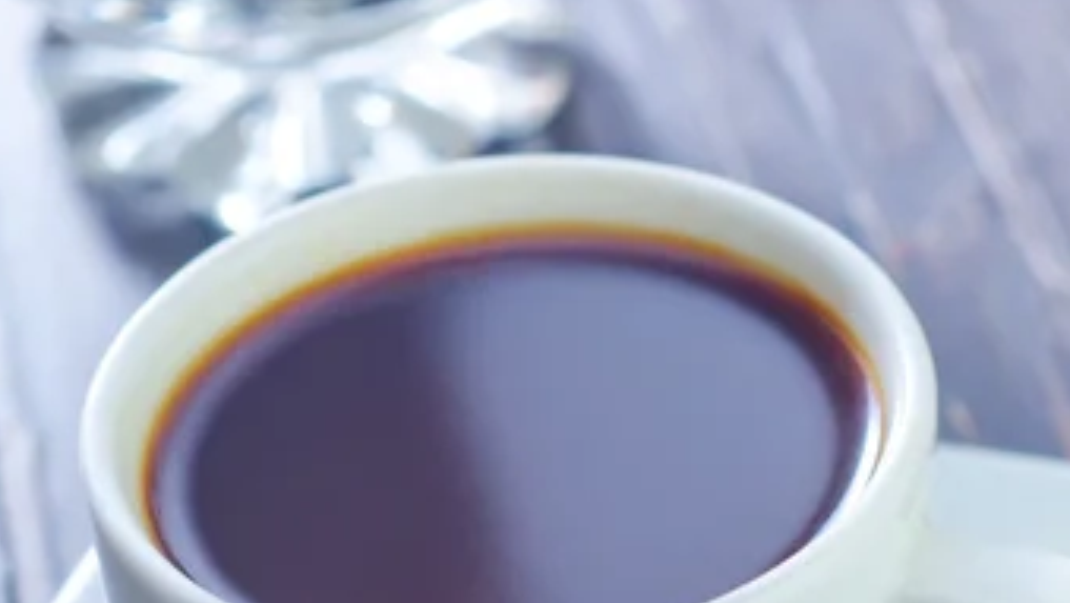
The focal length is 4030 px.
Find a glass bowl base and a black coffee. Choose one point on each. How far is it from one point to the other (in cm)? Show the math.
Glass bowl base: at (310, 105), depth: about 55.8 cm
Black coffee: at (512, 440), depth: about 39.7 cm
Offset across the image: about 5.4 cm
Depth offset = 55.8 - 39.7 = 16.1 cm
Total distance = sqrt(offset across the image^2 + depth offset^2) = sqrt(5.4^2 + 16.1^2) = 17.0 cm
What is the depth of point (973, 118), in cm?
54.7
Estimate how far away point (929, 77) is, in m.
0.556
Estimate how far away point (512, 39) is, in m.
0.572
